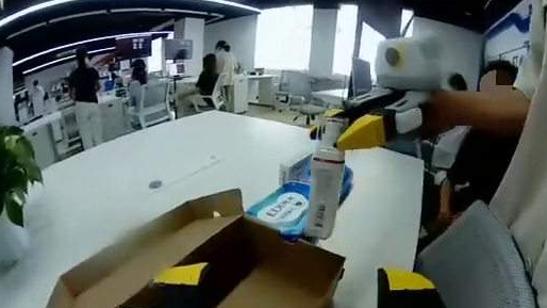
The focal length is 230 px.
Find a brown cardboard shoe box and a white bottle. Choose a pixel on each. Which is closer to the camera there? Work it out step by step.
Brown cardboard shoe box: at (271, 284), depth ≈ 29.6 cm
White bottle: at (329, 159), depth ≈ 19.4 cm
Comparison: 19.4 < 29.6
Answer: white bottle
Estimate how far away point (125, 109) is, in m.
2.18
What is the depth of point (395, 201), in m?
0.52
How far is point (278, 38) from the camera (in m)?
4.62
